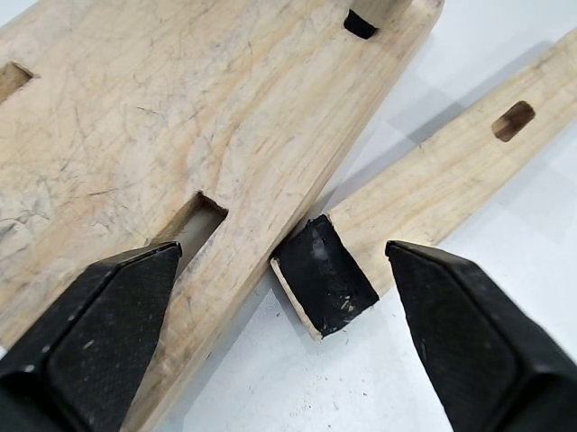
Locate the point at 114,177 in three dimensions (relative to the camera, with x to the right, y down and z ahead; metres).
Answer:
(-0.065, -0.020, 0.104)

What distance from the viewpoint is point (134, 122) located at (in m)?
0.11

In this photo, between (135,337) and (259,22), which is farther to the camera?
(259,22)

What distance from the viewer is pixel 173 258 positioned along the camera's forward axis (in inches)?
3.53

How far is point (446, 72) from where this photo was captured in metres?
0.16

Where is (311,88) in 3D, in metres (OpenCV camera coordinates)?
(0.011, -0.063, 0.121)

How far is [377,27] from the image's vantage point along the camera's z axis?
132 millimetres

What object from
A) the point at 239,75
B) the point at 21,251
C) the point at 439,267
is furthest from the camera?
the point at 239,75

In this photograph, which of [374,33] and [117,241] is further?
[374,33]

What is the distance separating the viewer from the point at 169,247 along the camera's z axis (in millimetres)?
88

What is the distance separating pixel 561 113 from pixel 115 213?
0.20 metres

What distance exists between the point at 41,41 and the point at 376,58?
15.0 cm

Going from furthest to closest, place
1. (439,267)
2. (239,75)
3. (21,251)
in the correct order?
(239,75)
(21,251)
(439,267)

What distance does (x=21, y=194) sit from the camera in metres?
0.10

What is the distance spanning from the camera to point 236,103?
117 mm

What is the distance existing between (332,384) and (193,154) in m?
0.10

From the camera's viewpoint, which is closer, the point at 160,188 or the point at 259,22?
the point at 160,188

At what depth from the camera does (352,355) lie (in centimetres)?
11.0

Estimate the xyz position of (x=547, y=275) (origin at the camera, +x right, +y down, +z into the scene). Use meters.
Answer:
(0.121, 0.021, 0.126)

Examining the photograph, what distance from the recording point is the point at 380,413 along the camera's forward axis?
0.343ft

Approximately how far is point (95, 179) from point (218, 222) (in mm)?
48

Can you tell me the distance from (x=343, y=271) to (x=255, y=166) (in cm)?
5.3

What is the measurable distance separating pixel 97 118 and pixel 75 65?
30mm
